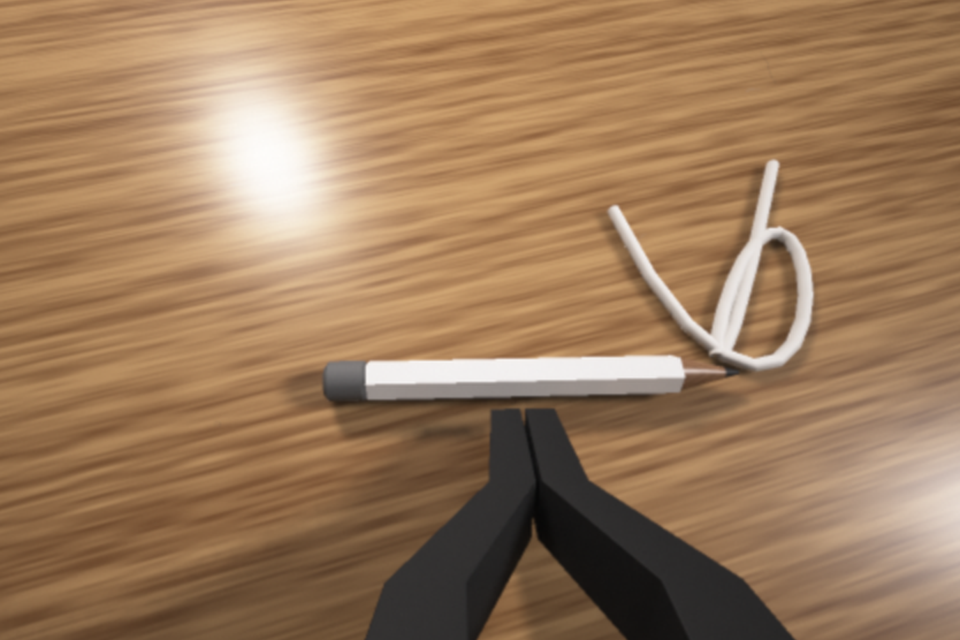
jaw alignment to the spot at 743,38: 0.094 m to the right / 0.088 m up
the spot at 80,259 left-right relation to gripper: left
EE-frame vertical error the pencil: 0.010 m up
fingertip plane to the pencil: 0.009 m
